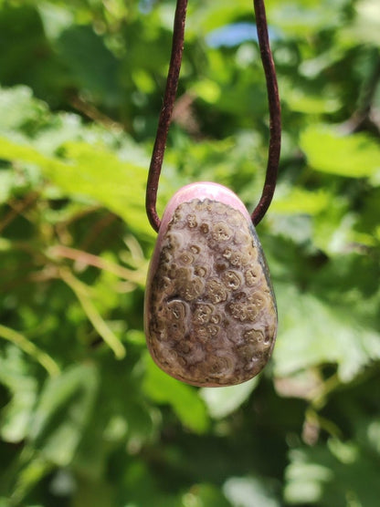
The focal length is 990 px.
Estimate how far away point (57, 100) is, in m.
0.692
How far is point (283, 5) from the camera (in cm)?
73.8
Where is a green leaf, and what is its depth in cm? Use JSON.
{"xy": [64, 413], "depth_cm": 58.7}
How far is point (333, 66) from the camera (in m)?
0.786
